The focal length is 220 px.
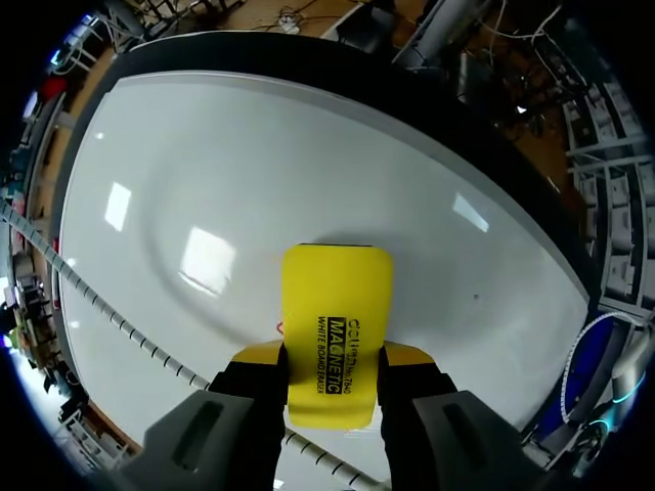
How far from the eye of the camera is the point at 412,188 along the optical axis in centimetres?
13.3

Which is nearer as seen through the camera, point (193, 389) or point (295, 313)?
point (295, 313)

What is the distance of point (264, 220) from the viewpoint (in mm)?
130

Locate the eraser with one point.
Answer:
[336,338]

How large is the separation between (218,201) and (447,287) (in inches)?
6.74

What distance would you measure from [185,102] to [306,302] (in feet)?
0.62

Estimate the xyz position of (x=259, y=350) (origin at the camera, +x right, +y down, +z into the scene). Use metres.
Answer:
(-0.032, 0.044, 0.084)

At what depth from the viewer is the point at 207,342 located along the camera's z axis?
0.436ft

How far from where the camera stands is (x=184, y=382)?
0.13 m

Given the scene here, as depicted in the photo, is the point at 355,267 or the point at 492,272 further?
the point at 492,272

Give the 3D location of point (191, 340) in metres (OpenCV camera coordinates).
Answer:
(-0.110, 0.070, 0.132)

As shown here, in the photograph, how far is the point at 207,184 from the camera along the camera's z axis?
0.411ft

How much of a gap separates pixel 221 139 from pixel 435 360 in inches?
9.22

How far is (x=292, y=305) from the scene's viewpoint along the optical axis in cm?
8.8

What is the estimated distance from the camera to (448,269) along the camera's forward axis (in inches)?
5.46

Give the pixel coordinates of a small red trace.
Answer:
(279,327)

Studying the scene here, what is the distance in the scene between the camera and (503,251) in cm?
14.0

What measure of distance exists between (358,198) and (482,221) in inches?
3.95
